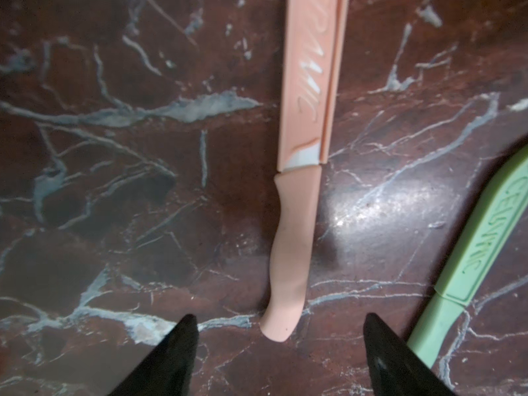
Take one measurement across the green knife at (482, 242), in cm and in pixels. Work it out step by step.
Physical size ≈ 2.2 cm
Edge pixels: (463, 230), (499, 252)
Size in the image = sqrt((499 - 463)^2 + (252 - 230)^2) = 42 px
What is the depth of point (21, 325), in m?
0.113
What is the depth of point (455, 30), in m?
0.081
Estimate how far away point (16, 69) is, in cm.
7.5
